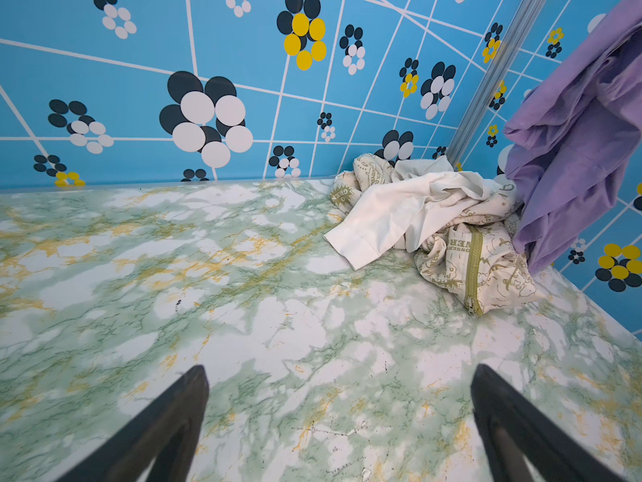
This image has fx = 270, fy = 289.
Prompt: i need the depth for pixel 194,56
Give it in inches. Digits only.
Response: 17.7

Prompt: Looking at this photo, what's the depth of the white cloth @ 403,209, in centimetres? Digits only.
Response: 51.4

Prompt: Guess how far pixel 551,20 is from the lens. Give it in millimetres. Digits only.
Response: 590

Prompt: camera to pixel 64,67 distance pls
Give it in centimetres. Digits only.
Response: 40.2

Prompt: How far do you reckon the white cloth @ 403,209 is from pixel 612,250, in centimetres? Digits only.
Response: 50.6

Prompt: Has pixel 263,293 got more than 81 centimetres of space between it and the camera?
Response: No

